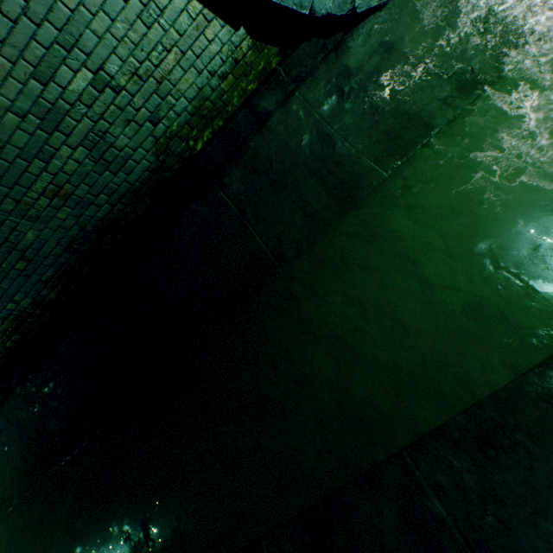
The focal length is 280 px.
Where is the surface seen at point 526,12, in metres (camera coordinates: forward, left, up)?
(2.20, -1.99, 2.10)

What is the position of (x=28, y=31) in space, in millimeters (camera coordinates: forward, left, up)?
(1864, 1669, 1652)

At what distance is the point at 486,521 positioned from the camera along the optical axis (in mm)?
1450

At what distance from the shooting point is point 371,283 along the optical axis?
2303 mm

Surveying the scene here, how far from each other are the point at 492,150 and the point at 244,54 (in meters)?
2.28

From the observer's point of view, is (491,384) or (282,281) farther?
(282,281)

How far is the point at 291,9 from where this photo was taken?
2.47 metres

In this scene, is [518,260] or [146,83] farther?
[146,83]

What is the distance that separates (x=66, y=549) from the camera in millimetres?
3150

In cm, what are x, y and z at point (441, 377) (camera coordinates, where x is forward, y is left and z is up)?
(187, -111, -68)

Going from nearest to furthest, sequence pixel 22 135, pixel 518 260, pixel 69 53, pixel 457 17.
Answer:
1. pixel 518 260
2. pixel 69 53
3. pixel 22 135
4. pixel 457 17

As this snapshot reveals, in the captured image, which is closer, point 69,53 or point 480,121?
point 69,53

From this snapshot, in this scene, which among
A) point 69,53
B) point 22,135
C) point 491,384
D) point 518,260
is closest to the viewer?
point 491,384

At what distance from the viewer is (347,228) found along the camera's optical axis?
2578 mm

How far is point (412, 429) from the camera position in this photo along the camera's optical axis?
6.10 ft

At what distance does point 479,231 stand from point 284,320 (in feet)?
5.57

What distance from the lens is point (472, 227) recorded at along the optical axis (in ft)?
6.73

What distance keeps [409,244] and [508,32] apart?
6.17 feet

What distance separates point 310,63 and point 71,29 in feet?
6.57

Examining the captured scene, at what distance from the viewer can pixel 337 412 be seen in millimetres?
2133

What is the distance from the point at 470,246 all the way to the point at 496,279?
29cm

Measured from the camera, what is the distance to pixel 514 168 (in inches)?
79.9

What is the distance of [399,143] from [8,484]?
6.55m
